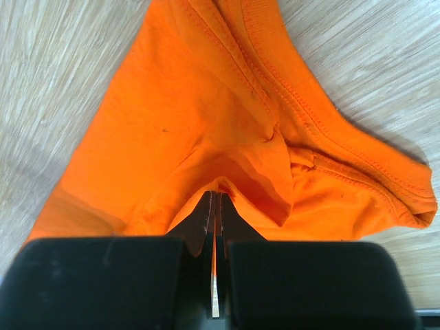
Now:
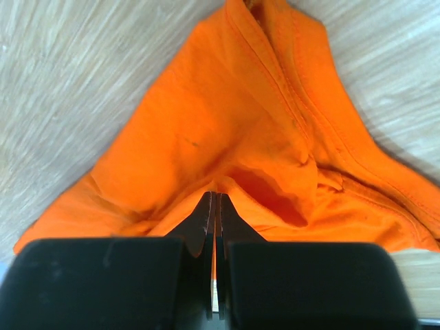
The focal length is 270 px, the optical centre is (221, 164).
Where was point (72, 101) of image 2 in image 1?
[58, 102]
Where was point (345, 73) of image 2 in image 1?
[317, 47]
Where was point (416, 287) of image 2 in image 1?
[421, 275]
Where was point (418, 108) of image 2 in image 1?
[394, 77]
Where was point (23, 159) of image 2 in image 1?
[17, 168]
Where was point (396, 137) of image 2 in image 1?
[376, 110]
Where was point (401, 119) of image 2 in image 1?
[379, 90]
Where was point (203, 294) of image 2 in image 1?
on the gripper
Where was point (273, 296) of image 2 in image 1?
on the gripper
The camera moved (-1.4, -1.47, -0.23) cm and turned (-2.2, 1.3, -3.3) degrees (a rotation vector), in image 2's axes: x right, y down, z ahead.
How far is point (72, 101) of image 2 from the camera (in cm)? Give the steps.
Match in image 1: (58, 102)
Lens distortion: small
Corrected for the turn = (58, 102) rotated by (2.2, -1.3, 3.3) degrees = (52, 80)
Parallax in y = 80 - 101 = -21 px
Pixels from centre = 80 - 164 = -84 px
Depth = (focal length * move down - pixels from centre * move ahead) / parallax = (270 * (-1.47) - (-84) * (-0.23)) / (-21) = (-396.9 - 19.32) / (-21) = -416.22 / (-21) = 19.8 cm
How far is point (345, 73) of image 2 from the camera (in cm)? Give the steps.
Match in image 1: (317, 47)
Lens distortion: small
Corrected for the turn = (317, 47) rotated by (2.2, -1.3, 3.3) degrees = (319, 41)
Parallax in y = 41 - 73 = -32 px
Pixels from centre = 41 - 164 = -123 px
Depth = (focal length * move down - pixels from centre * move ahead) / parallax = (270 * (-1.47) - (-123) * (-0.23)) / (-32) = (-396.9 - 28.29) / (-32) = -425.19 / (-32) = 13.3 cm
